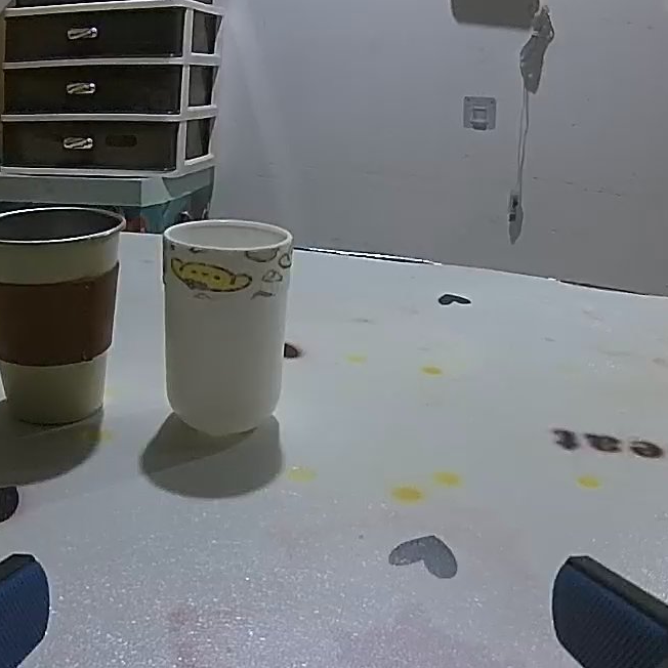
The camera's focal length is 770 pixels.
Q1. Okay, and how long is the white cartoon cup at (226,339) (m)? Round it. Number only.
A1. 0.11

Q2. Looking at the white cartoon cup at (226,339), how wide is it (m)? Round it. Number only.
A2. 0.06

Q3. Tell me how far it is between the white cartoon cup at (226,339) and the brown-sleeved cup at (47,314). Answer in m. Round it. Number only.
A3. 0.09

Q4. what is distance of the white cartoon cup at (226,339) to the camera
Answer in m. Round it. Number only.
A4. 0.35

